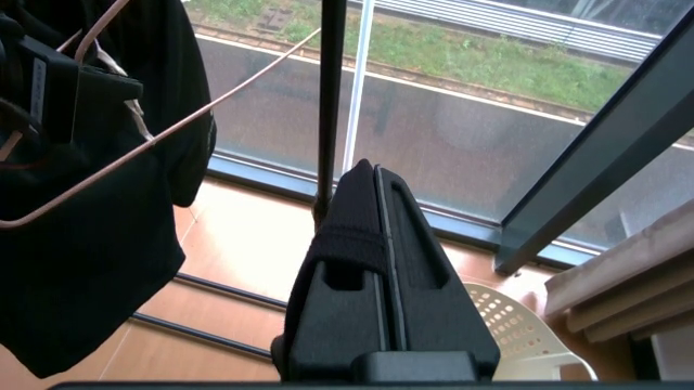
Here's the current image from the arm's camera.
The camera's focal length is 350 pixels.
Estimate the distance that separates point (367, 78) and point (666, 358). Answer in m.
=> 1.269
Estimate the distance that separates point (556, 141) and point (377, 55). Answer in m.
=> 0.581
Estimate the distance that separates point (112, 37) and point (150, 213). Answer in m.
=> 0.264
How much further from the camera does point (666, 358) appear to be than point (112, 37) (m)?
=> 0.600
Estimate the distance from the camera to point (377, 55). Answer in m.
=> 0.945
Which of point (556, 141) or point (150, 213) is the shorter distance from the camera?
=> point (150, 213)
What's the camera's distance to point (367, 78) (m)?
=> 1.014
Please tell me the depth of point (523, 301) as seen from the camera. Answer in m.
=> 1.291
